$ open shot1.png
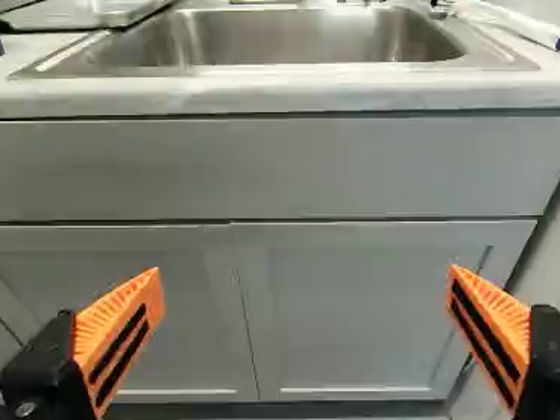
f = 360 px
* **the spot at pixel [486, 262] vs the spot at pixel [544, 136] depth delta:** 0.132 m
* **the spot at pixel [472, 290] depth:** 0.151 m
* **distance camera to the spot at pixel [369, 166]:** 0.450 m
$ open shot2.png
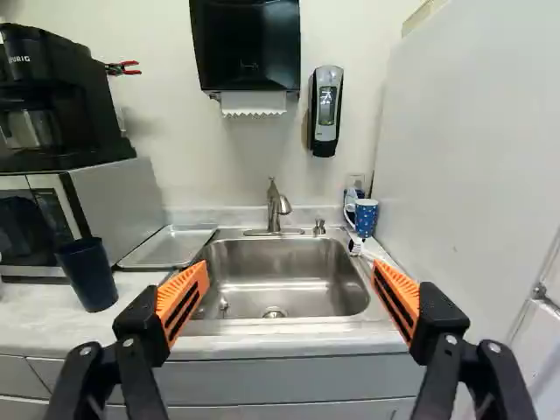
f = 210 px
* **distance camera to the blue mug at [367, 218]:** 0.799 m
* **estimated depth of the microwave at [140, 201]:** 0.761 m
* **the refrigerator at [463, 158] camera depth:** 0.411 m
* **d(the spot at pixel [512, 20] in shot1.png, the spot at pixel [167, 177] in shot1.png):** 0.562 m
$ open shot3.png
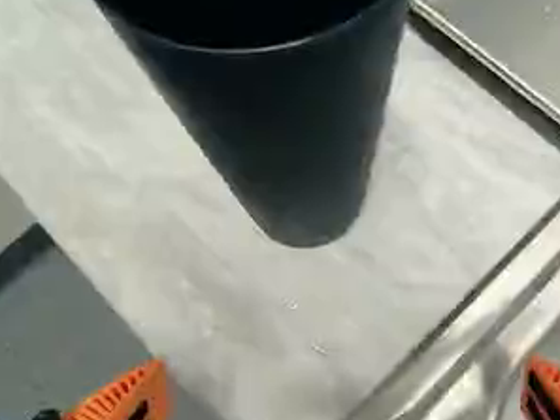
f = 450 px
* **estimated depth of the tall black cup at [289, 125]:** 0.137 m
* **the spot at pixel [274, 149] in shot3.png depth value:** 0.151 m
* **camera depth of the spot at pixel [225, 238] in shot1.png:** 0.527 m
